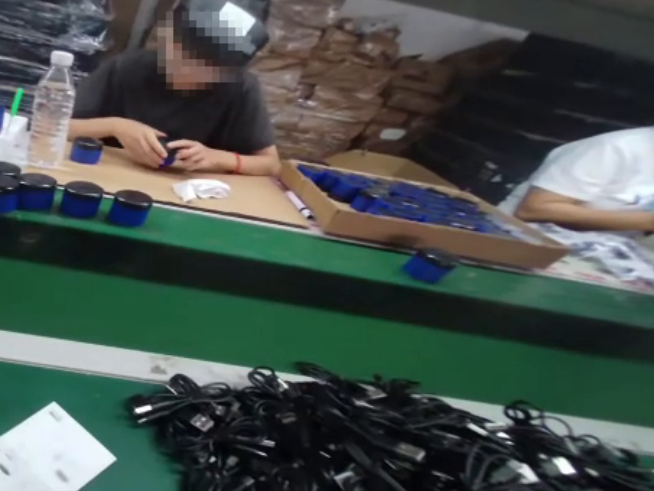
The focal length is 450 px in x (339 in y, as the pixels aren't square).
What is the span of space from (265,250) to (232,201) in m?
0.159

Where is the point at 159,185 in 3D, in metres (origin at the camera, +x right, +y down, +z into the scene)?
(-0.283, -0.151, 0.805)

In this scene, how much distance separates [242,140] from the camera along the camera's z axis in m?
1.100

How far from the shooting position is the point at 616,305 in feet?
3.854

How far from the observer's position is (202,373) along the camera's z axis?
1.366ft

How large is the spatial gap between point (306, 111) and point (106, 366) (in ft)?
13.226

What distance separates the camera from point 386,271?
35.10 inches

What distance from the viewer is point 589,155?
5.603ft

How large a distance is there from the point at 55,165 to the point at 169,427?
0.631 m

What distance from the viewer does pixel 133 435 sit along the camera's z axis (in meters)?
0.321

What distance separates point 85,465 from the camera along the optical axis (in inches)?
10.71

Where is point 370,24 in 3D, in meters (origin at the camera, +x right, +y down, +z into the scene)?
(0.241, -2.036, 3.757)

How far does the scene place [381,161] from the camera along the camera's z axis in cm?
417.7

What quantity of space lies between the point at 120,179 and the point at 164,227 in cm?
18.9

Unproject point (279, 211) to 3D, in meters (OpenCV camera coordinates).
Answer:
(-0.082, -0.084, 0.903)

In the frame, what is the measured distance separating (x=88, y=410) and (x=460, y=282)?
0.780m

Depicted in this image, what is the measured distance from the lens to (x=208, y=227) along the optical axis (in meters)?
0.751
